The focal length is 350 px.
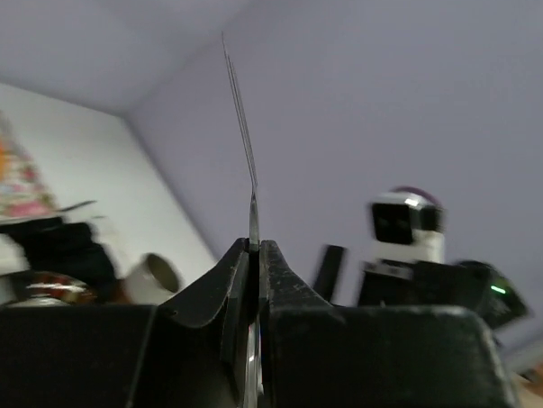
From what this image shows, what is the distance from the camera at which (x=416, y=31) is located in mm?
786

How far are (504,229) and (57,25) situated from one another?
0.967 meters

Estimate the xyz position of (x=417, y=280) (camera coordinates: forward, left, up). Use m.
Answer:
(0.281, -0.117, -0.061)

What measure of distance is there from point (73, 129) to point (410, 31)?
758 millimetres

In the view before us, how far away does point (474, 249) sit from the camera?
79.1 centimetres

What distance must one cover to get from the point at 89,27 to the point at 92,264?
43.3 centimetres

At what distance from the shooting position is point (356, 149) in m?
0.832

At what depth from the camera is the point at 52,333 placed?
3.2 cm

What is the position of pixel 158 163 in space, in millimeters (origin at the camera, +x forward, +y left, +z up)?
(936, 302, 108)

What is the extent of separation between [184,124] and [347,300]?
0.605 m

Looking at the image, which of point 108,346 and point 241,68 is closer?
point 108,346

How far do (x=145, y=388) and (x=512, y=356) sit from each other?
97.9 cm

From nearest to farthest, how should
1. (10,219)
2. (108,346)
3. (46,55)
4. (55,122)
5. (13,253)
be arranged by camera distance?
(108,346), (13,253), (10,219), (46,55), (55,122)

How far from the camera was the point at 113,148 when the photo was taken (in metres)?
0.810

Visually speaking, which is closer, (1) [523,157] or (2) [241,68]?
(1) [523,157]

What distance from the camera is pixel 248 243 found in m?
0.135

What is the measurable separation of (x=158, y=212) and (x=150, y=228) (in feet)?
0.233

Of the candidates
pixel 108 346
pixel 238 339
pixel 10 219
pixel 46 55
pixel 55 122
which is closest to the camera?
pixel 108 346

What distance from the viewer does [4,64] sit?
58.9 centimetres

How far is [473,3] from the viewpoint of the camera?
2.488 ft

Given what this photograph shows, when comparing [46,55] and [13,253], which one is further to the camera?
[46,55]

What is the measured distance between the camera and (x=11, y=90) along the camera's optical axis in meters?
0.628

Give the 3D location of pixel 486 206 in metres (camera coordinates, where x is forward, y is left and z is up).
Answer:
(0.780, -0.478, -0.006)
